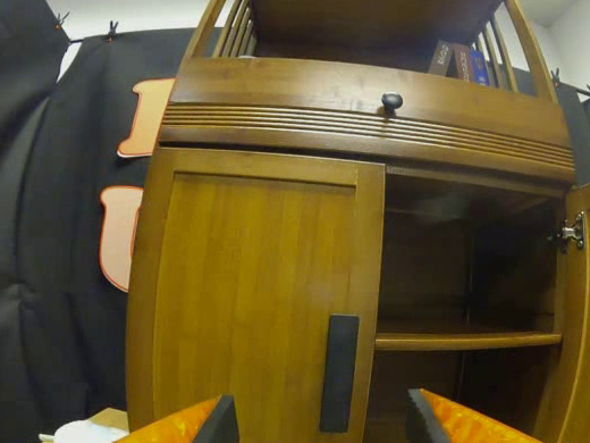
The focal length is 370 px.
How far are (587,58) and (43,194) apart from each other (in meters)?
2.180

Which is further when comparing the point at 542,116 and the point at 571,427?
the point at 542,116

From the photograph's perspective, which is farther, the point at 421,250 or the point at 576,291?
the point at 421,250

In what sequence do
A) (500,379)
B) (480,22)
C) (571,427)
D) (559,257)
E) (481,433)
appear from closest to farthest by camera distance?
(481,433)
(571,427)
(559,257)
(500,379)
(480,22)

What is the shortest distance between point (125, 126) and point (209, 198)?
2.449 feet

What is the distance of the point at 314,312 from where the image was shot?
0.376 m

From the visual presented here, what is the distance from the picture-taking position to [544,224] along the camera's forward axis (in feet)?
1.444

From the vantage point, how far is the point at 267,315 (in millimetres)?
376

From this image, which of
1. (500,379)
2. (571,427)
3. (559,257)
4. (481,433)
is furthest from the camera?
(500,379)

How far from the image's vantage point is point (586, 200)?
0.343m

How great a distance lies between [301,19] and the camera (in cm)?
80.2

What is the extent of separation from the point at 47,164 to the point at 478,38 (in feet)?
4.089

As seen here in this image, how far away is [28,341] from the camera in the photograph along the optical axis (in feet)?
2.565

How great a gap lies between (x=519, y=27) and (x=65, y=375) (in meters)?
1.486

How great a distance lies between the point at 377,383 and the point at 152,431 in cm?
69.9

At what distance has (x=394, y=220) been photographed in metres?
0.721

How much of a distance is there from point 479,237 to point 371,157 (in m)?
0.410

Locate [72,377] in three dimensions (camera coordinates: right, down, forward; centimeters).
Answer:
(-68.5, 52.0, 85.0)

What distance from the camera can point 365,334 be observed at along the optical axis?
37.0 cm

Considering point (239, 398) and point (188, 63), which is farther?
point (188, 63)

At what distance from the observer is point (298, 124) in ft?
1.359

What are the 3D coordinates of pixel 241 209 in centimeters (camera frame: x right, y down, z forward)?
(-6.0, -1.5, 39.7)

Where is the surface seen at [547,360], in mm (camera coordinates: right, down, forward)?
(342, 215, 374)
